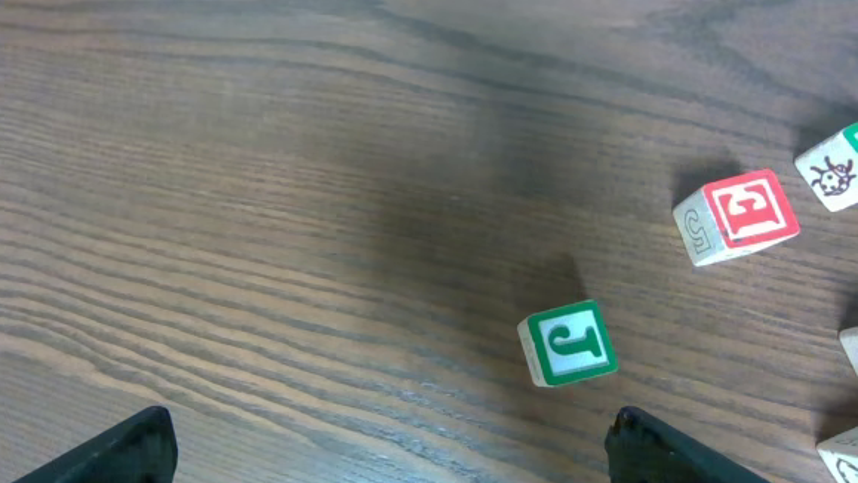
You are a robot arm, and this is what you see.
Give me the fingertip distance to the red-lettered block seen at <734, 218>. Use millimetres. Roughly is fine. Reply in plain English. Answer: Distance from the claw tips to the red-lettered block seen at <734, 218> is estimated at 186 millimeters.
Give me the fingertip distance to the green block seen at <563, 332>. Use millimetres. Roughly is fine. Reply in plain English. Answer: Distance from the claw tips to the green block seen at <563, 332> is estimated at 125 millimeters.
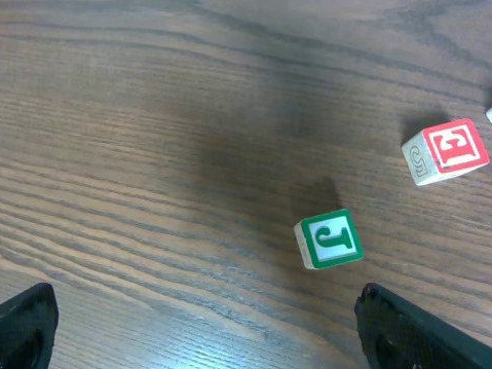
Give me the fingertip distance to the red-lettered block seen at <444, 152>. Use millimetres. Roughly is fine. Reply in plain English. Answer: Distance from the claw tips to the red-lettered block seen at <444, 152> is estimated at 186 millimeters.
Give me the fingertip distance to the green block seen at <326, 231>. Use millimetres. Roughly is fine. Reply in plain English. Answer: Distance from the claw tips to the green block seen at <326, 231> is estimated at 125 millimeters.
